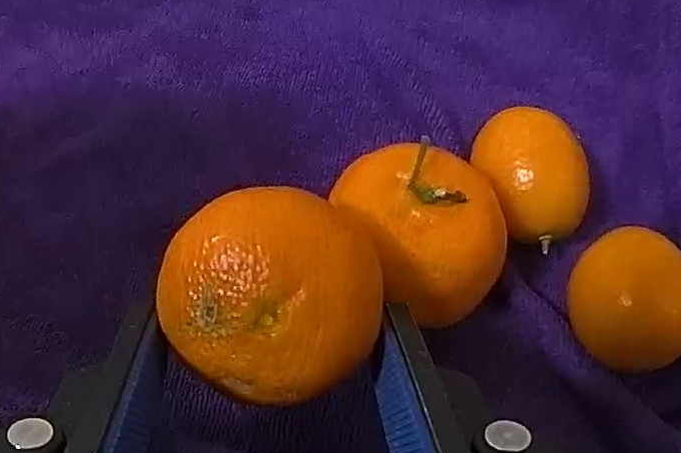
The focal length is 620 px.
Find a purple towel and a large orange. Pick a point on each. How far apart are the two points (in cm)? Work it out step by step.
Purple towel: pixel (149, 58), depth ~ 21.8 cm
Large orange: pixel (271, 292), depth ~ 10.1 cm
Difference across the image ~ 7.4 cm
Depth difference = 21.8 - 10.1 = 11.7 cm
Distance = sqrt(difference across the image**2 + depth difference**2) = sqrt(7.4**2 + 11.7**2) = 13.8 cm
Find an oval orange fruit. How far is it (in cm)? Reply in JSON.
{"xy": [632, 287], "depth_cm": 11.5}
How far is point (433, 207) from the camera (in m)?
0.123
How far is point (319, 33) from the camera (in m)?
0.218
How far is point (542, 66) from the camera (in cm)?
19.8
